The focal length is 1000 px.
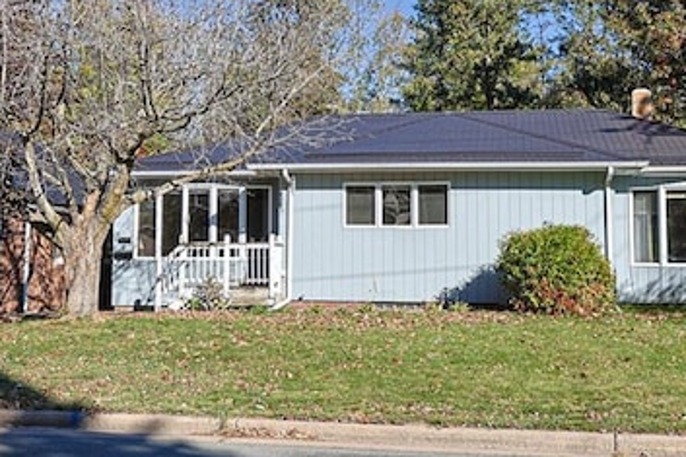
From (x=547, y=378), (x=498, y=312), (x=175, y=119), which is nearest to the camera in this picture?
(x=547, y=378)

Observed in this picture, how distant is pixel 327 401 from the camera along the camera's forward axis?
1008 cm

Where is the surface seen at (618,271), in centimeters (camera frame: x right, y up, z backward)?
(550, -84, -2048)

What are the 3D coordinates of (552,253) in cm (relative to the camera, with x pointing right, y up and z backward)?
(365, -43, -1778)

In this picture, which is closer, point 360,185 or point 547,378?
point 547,378

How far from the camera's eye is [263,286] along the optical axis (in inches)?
798

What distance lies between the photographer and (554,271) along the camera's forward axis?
17.7 metres

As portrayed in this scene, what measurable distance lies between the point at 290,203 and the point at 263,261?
135 cm

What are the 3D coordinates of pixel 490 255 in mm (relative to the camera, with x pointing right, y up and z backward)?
(2879, -519, -19898)

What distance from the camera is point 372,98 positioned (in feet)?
137

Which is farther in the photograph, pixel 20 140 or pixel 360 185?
pixel 360 185

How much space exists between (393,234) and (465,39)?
78.2 feet

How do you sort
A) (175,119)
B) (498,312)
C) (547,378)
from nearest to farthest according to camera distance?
(547,378) < (175,119) < (498,312)

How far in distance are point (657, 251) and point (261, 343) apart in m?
10.2

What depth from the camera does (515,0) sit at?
43398 mm

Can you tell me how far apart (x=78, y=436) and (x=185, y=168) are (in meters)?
12.1

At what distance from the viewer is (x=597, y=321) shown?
54.0 ft

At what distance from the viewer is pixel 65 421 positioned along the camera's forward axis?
9635 millimetres

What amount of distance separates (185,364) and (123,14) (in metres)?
7.00

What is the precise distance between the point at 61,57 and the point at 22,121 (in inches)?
47.2

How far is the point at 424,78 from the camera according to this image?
141 feet

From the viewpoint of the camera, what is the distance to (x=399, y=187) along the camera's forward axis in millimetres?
20248

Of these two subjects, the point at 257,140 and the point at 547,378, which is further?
the point at 257,140
